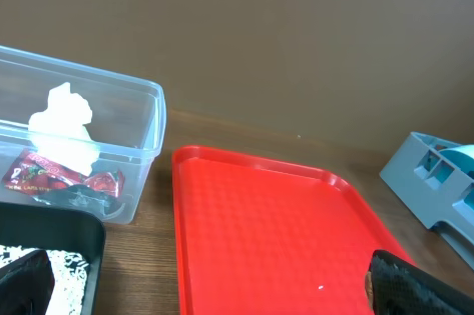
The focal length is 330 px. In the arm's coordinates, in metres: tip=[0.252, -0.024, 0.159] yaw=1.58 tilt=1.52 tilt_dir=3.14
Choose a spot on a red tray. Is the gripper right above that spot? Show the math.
Red tray: pixel (283, 232)
Where the gripper would land: below the picture
Offset right in the picture ~ 0.140 m
Offset up in the picture ~ 0.233 m
Picture right, in the arm's axes = (cos(yaw), sin(yaw)) = (cos(1.58), sin(1.58)) = (-0.009, 1.000)
Picture up, in the arm's axes = (-sin(yaw), cos(yaw)) = (-1.000, -0.009)
Move = offset right * picture right + offset up * picture up = 0.140 * (-0.009, 1.000) + 0.233 * (-1.000, -0.009) = (-0.234, 0.138) m
New position = tip + move = (0.252, -0.024) + (-0.234, 0.138) = (0.018, 0.114) m
Distance to move = sqrt((-0.234)**2 + 0.138**2) = 0.272 m
Lined up (within 0.02 m)? 0.272 >= 0.02, so no
